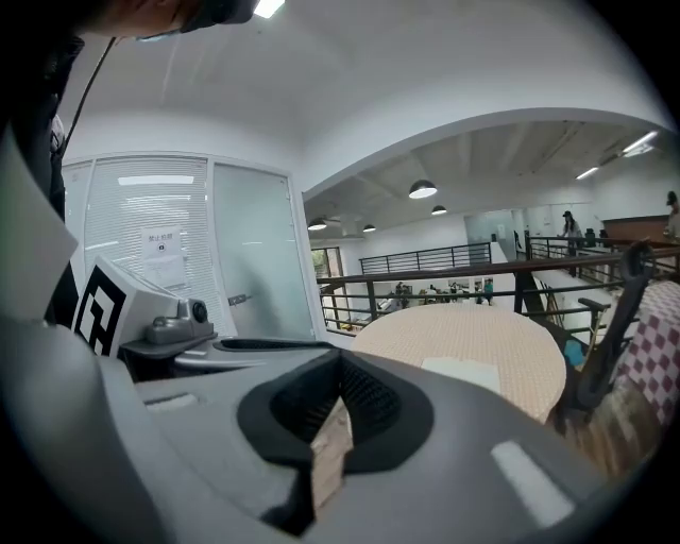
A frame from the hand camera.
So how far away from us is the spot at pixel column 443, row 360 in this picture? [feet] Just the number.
1.7
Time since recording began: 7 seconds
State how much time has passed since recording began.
7 seconds have passed since recording began.
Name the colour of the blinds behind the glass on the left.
White
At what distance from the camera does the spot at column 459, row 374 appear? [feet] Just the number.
1.4
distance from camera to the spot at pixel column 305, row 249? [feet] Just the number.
6.5
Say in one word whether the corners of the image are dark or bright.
Dark
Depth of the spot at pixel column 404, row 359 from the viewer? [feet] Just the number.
2.0
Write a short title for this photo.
Fisheye gripper view of an upstairs office
